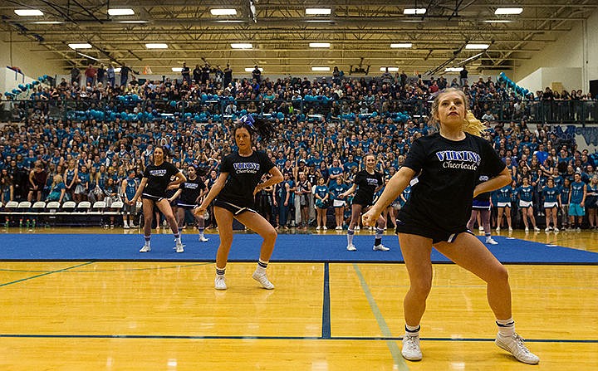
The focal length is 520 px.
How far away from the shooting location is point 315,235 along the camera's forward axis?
47.5ft

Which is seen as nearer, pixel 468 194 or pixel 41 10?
pixel 468 194

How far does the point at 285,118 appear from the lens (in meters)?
22.0

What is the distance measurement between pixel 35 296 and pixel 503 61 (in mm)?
37627

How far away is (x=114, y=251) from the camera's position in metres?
10.1

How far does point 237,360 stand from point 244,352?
194mm

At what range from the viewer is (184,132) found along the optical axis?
21.6m

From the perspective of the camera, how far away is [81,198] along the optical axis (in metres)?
19.3

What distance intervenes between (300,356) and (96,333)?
1.74 m

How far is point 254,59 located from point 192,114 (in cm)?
1531

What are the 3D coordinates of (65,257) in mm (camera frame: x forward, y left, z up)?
(9062, 4049, -1251)

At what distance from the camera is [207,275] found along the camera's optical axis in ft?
24.0

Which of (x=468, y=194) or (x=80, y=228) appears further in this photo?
(x=80, y=228)

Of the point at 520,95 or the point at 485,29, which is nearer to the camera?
the point at 520,95

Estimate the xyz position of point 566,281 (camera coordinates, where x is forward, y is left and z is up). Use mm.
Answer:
(6840, -3501, -1259)

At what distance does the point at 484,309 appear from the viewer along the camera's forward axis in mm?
5227

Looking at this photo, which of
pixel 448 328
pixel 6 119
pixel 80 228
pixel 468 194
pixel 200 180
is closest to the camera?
pixel 468 194

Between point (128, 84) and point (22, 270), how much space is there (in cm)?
2336

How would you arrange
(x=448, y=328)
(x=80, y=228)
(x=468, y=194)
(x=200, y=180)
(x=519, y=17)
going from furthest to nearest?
(x=519, y=17) → (x=80, y=228) → (x=200, y=180) → (x=448, y=328) → (x=468, y=194)

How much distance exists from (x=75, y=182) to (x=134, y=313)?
621 inches

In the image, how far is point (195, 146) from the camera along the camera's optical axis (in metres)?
20.2

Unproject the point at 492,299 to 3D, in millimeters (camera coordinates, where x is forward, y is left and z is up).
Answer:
(3725, -1380, -810)

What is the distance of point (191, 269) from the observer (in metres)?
7.91
